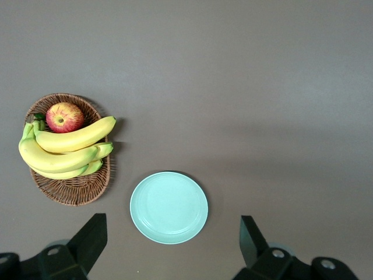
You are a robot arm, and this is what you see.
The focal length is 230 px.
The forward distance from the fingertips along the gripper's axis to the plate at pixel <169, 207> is 16.4 in.
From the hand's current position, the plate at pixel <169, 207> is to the left.
